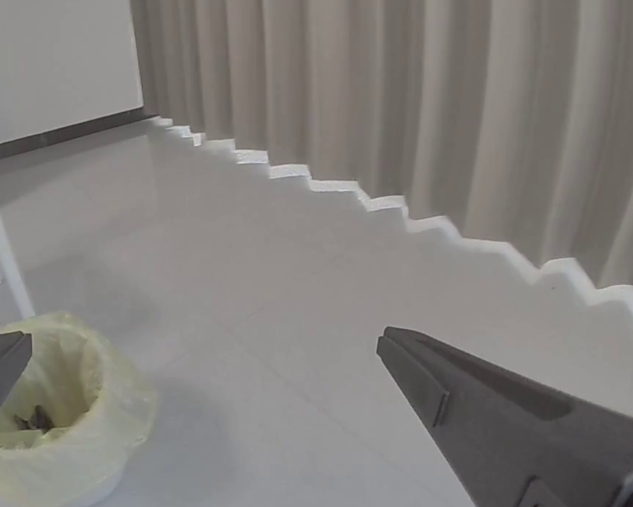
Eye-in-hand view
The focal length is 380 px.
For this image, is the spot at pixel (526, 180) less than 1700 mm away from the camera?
yep
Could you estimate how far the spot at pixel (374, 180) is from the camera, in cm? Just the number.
132.0
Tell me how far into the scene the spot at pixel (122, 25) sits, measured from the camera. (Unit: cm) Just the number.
179.4
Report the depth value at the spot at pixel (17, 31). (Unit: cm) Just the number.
134.6
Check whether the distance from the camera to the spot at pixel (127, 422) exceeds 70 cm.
nope
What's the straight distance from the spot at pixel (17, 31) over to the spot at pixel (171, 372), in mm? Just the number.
1977
